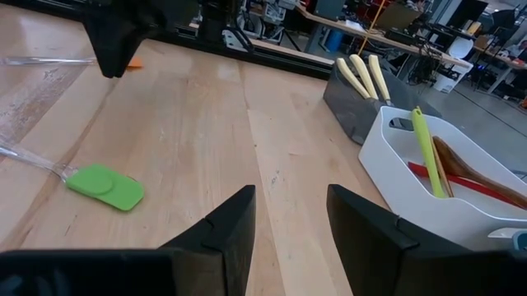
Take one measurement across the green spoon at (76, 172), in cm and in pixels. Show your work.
Actual size ≈ 12.3 cm
Edge pixels: (17, 148), (140, 199)
Size in the image = √((140 - 17)² + (199 - 148)²) = 133 px
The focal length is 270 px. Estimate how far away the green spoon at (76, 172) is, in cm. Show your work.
Depth = focal length · actual size / size in the image = 270 · 12.3 / 133 = 25.0 cm
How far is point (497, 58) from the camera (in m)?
4.27
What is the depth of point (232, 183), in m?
0.29
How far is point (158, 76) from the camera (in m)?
0.42
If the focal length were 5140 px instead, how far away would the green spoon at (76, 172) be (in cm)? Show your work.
Depth = focal length · actual size / size in the image = 5140 · 12.3 / 133 = 475.4 cm
